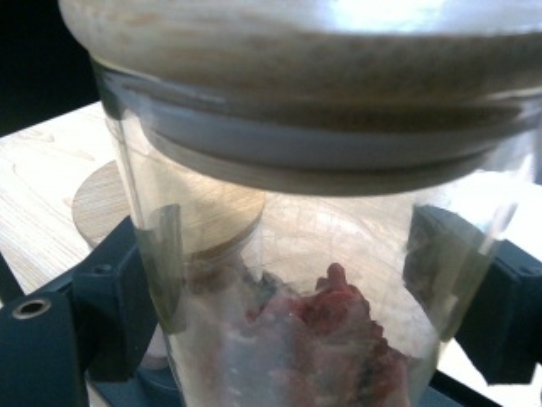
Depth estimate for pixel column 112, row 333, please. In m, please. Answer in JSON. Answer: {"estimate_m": 0.068}
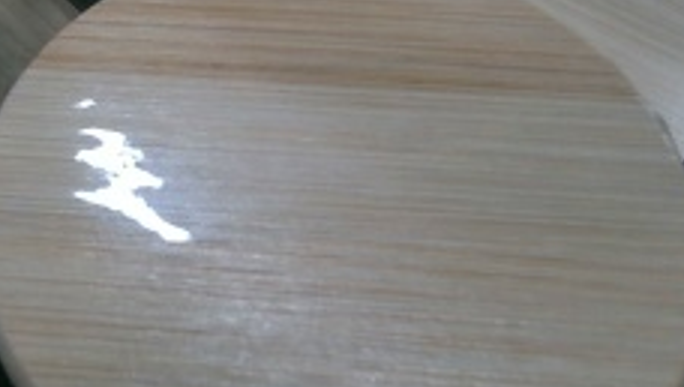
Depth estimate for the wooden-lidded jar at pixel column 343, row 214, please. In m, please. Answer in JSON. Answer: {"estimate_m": 0.071}
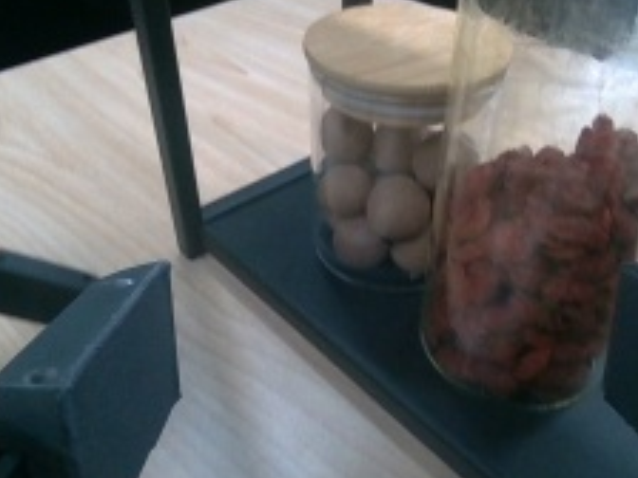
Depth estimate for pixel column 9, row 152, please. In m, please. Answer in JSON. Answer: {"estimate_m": 0.344}
